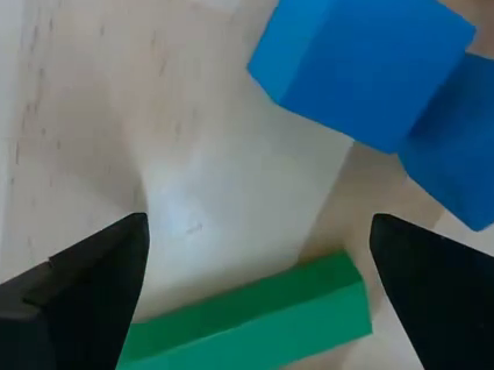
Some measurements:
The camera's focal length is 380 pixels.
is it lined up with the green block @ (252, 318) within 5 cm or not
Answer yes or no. Yes.
